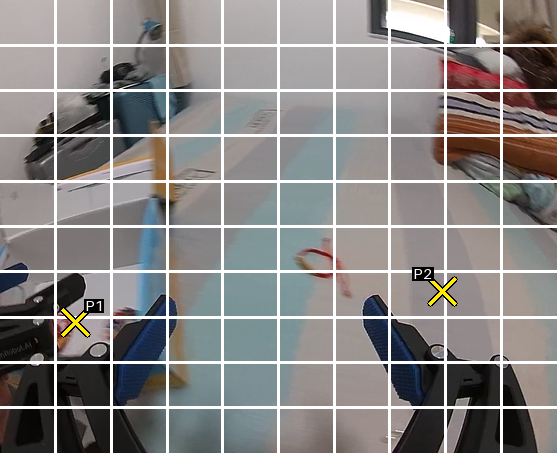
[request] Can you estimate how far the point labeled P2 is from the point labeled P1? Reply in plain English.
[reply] A straight line from the point labeled P1 to the point labeled P2 would be 23.1 in long.
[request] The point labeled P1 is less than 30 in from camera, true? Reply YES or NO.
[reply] YES
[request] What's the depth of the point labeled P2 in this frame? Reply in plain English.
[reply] The image puts the point labeled P2 at a depth of 12.9 in.
